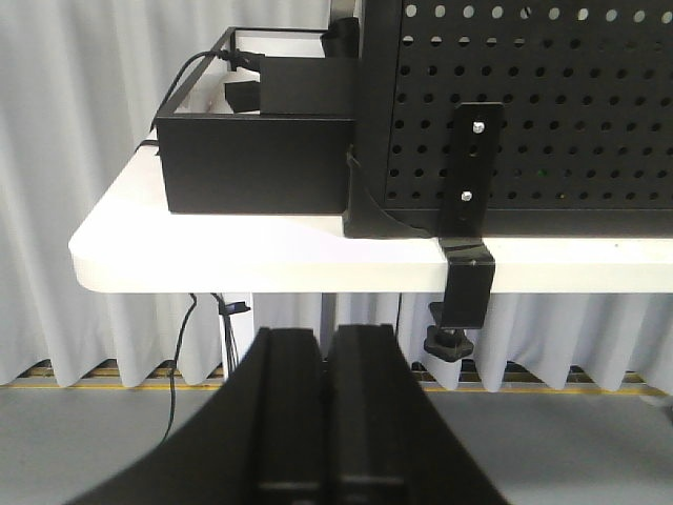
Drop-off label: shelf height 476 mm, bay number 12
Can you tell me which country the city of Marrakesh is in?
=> Marrakesh is in Morocco.
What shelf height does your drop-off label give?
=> The label gives a shelf height of 476 mm.
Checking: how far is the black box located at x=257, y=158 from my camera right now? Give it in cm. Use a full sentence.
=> The distance from the camera to the black box located at x=257, y=158 comes out to 35.9 cm.
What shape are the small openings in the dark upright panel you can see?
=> Round
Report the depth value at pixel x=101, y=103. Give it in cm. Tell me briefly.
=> The scene depth at pixel x=101, y=103 is 104.7 cm.
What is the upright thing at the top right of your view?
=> A black perforated panel
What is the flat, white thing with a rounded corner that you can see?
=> A white tabletop
